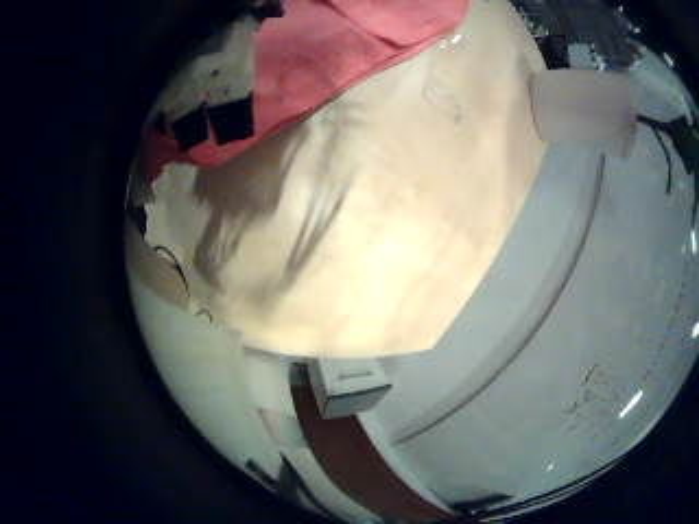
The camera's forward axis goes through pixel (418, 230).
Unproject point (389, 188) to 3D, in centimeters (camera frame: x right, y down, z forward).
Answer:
(-2.8, -3.9, 14.9)

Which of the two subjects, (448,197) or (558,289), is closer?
(448,197)

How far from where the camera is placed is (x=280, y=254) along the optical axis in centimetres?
11.2

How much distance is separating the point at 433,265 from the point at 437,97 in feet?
0.667

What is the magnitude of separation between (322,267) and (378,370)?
1.083 meters

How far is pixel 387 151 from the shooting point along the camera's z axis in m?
0.135

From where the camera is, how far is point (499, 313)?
64.9 centimetres

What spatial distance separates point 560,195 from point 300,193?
0.941m

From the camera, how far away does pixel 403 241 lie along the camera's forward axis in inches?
7.08

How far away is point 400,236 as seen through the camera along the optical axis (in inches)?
6.92

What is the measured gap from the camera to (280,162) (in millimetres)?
91

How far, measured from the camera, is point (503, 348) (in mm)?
571

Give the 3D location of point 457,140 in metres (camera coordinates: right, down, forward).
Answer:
(0.044, -0.103, 0.171)

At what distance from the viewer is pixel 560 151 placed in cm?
66.5

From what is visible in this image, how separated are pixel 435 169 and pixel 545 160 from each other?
92.5cm

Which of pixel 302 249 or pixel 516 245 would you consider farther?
pixel 516 245

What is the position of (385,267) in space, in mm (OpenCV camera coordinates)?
(-38, 41, 179)

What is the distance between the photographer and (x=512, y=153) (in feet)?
0.786

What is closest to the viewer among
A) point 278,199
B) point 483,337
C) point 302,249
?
point 278,199

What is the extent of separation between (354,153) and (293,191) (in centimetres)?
5.7

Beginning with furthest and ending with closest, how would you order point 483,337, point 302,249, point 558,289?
point 483,337 > point 558,289 > point 302,249

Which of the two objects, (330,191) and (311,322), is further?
(311,322)

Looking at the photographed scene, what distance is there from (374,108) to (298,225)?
0.379 feet
